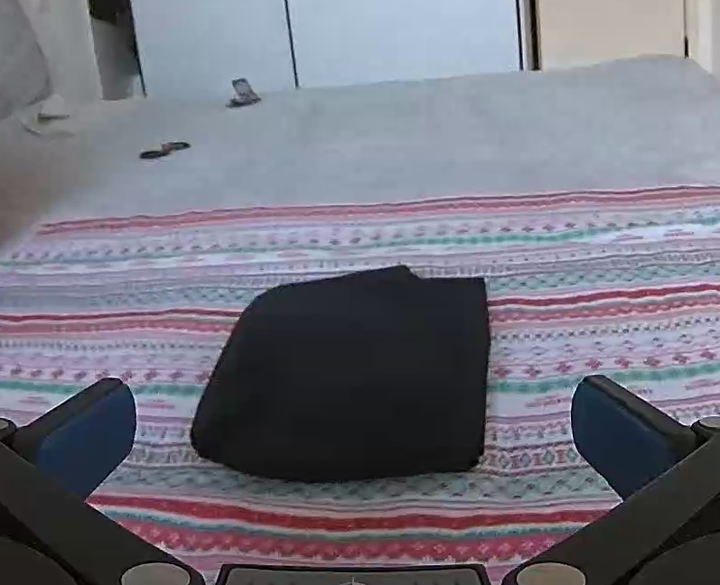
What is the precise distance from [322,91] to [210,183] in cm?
67.9

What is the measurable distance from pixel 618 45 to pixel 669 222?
212.2cm

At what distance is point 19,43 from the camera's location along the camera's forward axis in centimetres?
172.9

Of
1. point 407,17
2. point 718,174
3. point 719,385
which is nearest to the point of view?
point 719,385

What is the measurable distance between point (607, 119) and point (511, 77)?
45.1 cm

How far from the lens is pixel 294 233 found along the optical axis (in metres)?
0.90

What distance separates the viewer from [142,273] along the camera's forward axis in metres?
0.83

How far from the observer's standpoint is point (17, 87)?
5.616 feet

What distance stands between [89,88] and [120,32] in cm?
27.8

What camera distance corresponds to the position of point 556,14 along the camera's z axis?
2.46 meters

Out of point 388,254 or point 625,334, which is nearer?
point 625,334

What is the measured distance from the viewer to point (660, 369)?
0.54 m

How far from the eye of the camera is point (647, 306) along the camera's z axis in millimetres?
626

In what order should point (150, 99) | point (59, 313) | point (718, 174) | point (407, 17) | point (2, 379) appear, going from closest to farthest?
point (2, 379), point (59, 313), point (718, 174), point (150, 99), point (407, 17)

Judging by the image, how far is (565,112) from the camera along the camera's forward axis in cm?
129.7

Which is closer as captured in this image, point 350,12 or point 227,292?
point 227,292

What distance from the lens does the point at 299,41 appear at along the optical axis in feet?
7.62

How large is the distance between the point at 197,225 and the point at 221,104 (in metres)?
0.86

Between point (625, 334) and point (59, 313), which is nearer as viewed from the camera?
point (625, 334)

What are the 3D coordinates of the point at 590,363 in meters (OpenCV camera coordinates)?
(0.201, 0.065, 0.562)

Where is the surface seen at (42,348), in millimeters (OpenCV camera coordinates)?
(-347, 68, 677)

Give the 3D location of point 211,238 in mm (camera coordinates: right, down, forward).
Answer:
(-205, -73, 912)
